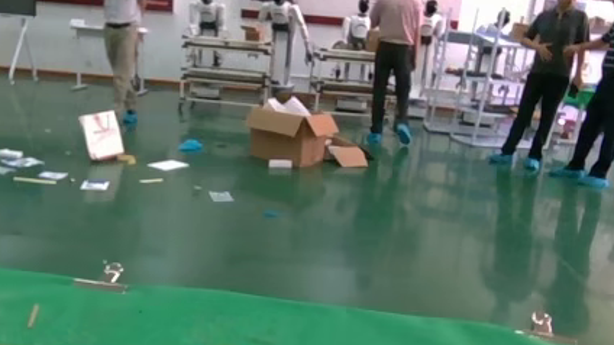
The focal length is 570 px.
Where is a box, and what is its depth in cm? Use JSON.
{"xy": [294, 136], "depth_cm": 432.0}
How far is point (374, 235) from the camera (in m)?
3.106
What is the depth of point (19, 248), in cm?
271.4
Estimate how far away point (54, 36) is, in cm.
651.8
